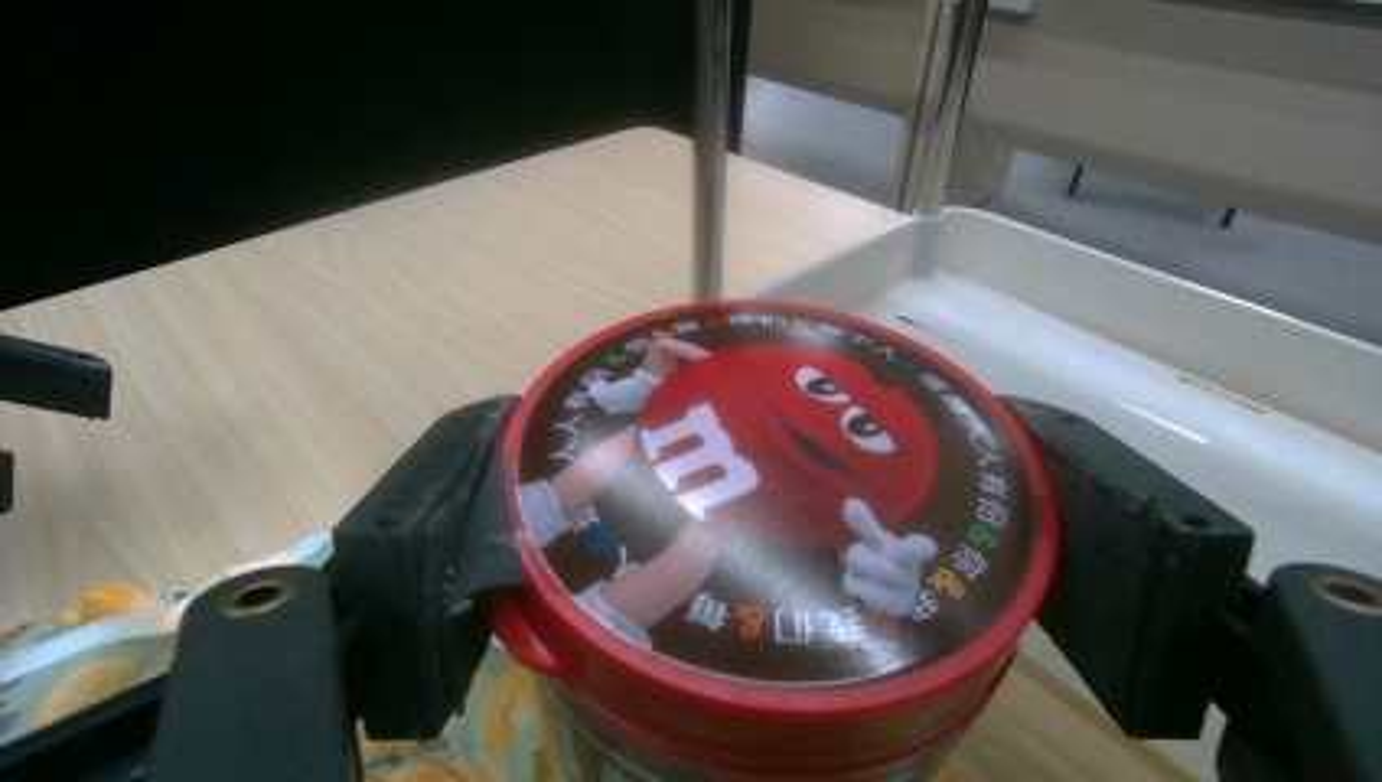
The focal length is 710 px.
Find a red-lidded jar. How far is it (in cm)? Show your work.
Pixel: (783, 513)
Opposite edges: (519, 539), (1054, 539)
Size in pixels = 1054 - 519 = 535 px
Actual size ≈ 5.7 cm
Depth = focal length · actual size / size in pixels = 710 · 5.7 / 535 = 7.6 cm
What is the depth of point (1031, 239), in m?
0.365
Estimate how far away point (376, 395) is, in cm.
36.8
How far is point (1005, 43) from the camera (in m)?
1.532
